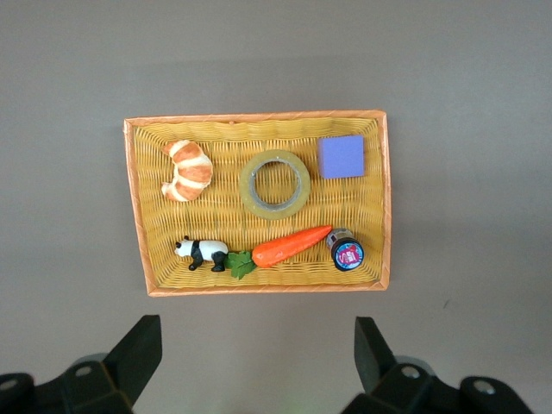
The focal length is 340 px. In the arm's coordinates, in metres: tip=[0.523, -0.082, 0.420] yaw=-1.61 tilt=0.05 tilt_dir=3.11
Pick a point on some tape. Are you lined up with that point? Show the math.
Tape: at (271, 211)
Spot straight below the gripper: (272, 216)
Offset right in the image ≈ -0.001 m
Offset up in the image ≈ 0.008 m
Image right, in the arm's axes = (cos(yaw), sin(yaw)) = (cos(-1.61), sin(-1.61)) = (-0.039, -0.999)
Image up, in the arm's axes = (-sin(yaw), cos(yaw)) = (0.999, -0.039)
Move = offset right * image right + offset up * image up = -0.001 * (-0.039, -0.999) + 0.008 * (0.999, -0.039) = (0.008, 0.001) m
Goal = tip + move = (0.523, -0.082) + (0.008, 0.001) = (0.531, -0.081) m
Distance to move = sqrt(0.008^2 + 0.001^2) = 0.008 m
Lined up (within 0.02 m)? 0.008 < 0.02, so yes
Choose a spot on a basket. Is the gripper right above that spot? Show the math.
Basket: at (355, 204)
Spot straight below the gripper: (272, 216)
Offset right in the image ≈ 0.143 m
Offset up in the image ≈ 0.011 m
Image right, in the arm's axes = (cos(yaw), sin(yaw)) = (cos(-1.61), sin(-1.61)) = (-0.039, -0.999)
Image up, in the arm's axes = (-sin(yaw), cos(yaw)) = (0.999, -0.039)
Move = offset right * image right + offset up * image up = 0.143 * (-0.039, -0.999) + 0.011 * (0.999, -0.039) = (0.005, -0.143) m
Goal = tip + move = (0.523, -0.082) + (0.005, -0.143) = (0.528, -0.225) m
Distance to move = sqrt(0.005^2 + (-0.143)^2) = 0.143 m
Lined up (within 0.02 m)? 0.143 >= 0.02, so no
